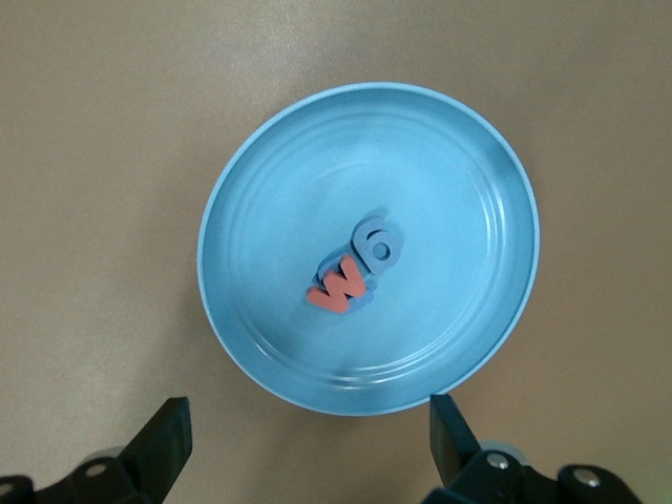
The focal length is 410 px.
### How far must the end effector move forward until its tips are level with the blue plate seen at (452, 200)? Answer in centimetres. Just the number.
9.1

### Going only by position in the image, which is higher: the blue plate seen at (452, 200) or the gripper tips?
The blue plate seen at (452, 200)

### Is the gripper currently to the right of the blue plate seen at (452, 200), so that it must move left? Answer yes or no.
No

